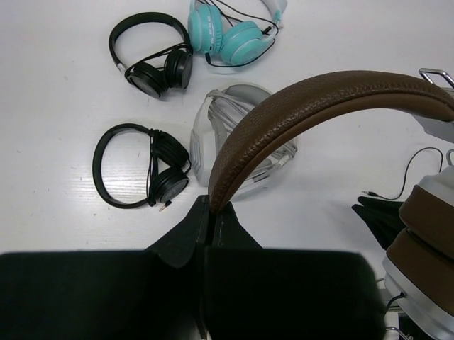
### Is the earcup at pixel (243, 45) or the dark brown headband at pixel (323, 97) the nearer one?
the dark brown headband

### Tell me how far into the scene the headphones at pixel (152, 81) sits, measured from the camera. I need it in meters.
0.476 meters

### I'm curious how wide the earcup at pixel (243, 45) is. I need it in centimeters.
8.7 centimeters

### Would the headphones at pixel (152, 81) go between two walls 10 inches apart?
yes

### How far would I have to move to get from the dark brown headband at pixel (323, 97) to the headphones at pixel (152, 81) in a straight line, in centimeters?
42.7 centimeters

